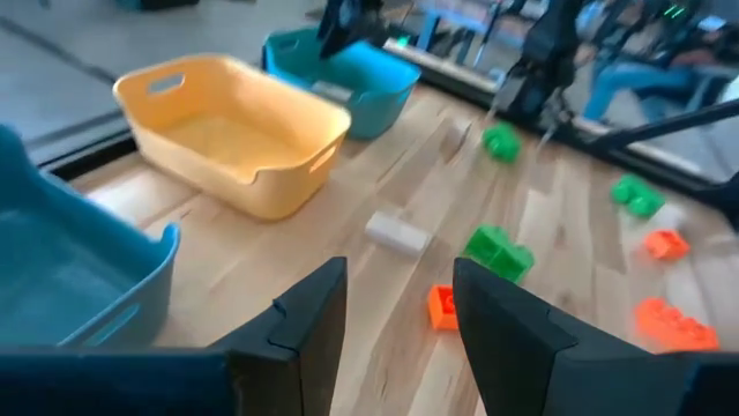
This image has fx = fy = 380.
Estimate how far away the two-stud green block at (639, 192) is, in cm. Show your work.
Real size ≈ 4.6 cm
Edge pixels: (627, 209), (646, 183)
Size in pixels = √((646 − 627)² + (209 − 183)²) = 32 px
Depth = focal length × real size / size in pixels = 380 × 4.6 / 32 = 54.6 cm
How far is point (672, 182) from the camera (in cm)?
62.6
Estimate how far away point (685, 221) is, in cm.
56.0
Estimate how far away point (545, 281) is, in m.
0.40
